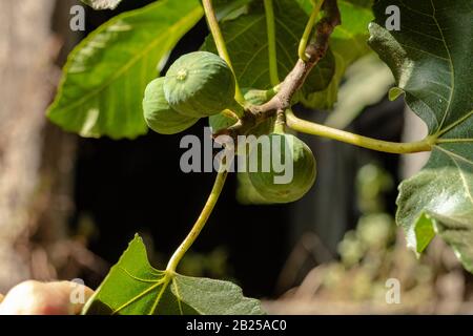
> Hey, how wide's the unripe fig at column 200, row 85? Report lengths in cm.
3.5
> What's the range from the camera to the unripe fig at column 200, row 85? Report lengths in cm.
56.1
